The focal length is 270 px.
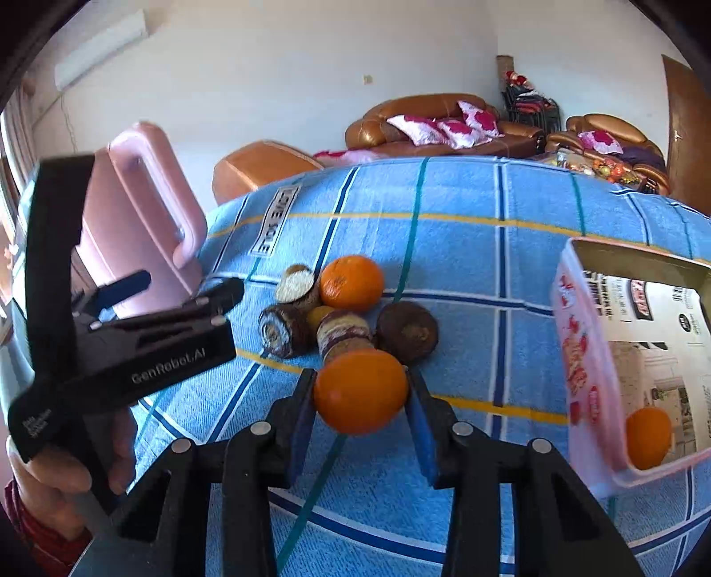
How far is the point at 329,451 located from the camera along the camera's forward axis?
127 mm

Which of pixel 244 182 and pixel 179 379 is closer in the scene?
pixel 179 379

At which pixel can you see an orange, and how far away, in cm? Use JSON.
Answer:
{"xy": [361, 391], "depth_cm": 10.0}

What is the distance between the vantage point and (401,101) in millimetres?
1978

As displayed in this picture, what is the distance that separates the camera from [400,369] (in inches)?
4.35

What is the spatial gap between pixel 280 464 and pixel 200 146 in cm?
222.0

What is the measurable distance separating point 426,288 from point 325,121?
236.8 cm

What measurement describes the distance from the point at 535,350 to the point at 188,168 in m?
2.233

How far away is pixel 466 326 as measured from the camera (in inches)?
6.53

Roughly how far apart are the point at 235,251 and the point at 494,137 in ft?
9.073

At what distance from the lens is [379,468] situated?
0.115 m

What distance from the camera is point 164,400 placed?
0.559 ft

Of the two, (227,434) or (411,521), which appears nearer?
(411,521)

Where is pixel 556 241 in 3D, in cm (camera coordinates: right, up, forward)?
(16.3, 5.3, 17.8)

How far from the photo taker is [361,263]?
0.188m

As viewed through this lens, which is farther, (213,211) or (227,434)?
(213,211)

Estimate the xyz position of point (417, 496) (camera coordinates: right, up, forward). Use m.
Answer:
(0.027, -0.087, 0.100)

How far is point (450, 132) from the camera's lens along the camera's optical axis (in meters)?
1.835
